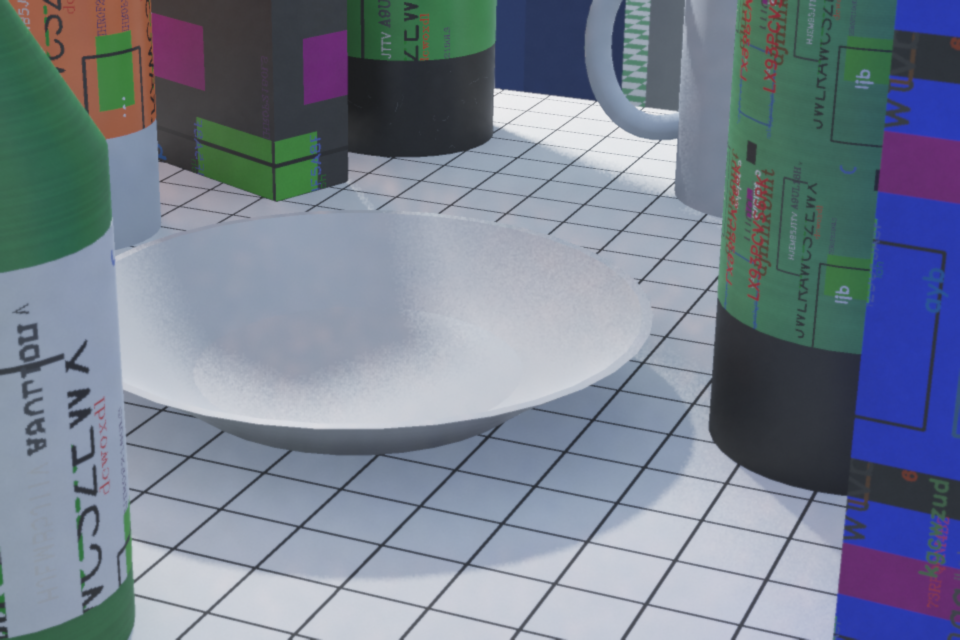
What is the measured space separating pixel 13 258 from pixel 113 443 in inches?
2.11

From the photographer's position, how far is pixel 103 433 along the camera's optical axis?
1.274 feet

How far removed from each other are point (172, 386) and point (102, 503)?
130 mm

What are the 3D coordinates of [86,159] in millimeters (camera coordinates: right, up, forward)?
(-78, 32, 368)

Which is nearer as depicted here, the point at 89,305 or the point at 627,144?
the point at 89,305

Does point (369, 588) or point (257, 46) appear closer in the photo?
point (369, 588)

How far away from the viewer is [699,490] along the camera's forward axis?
485 mm

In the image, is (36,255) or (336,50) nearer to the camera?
(36,255)

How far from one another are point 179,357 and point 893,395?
0.253m

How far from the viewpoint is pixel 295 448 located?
498mm

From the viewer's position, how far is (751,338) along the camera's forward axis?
48.5 centimetres

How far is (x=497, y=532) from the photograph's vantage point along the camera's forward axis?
0.462 meters

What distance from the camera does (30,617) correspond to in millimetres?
385

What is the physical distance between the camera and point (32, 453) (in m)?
0.373

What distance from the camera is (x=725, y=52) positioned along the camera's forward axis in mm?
669

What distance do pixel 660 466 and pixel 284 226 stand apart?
0.561 feet

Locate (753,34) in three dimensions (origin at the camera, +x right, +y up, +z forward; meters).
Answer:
(0.068, 0.071, 0.463)
